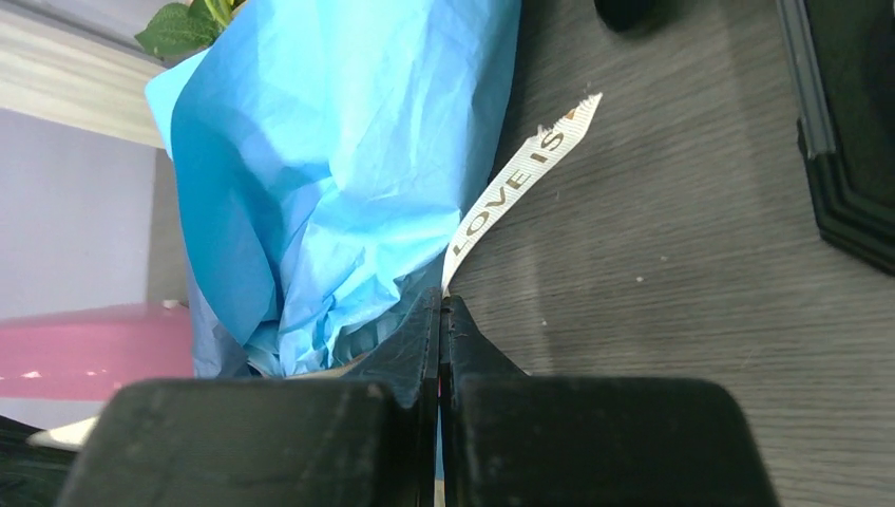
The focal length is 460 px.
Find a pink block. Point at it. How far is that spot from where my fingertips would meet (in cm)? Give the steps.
Where the fingertips would meet: at (440, 306), depth ≈ 14.9 cm
Pink block: at (76, 354), depth ≈ 39.7 cm
Ahead = object depth - fingertip depth = 39.7 - 14.9 = 24.8 cm
Right of the fingertips ≈ -32.6 cm
Down from the fingertips ≈ 7.0 cm
Straight-line distance = √(ahead² + right² + down²) = √(24.8² + (-32.6)² + 7.0²) = 41.6 cm
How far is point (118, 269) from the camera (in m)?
0.658
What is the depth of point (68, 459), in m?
0.203
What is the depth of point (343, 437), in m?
0.032
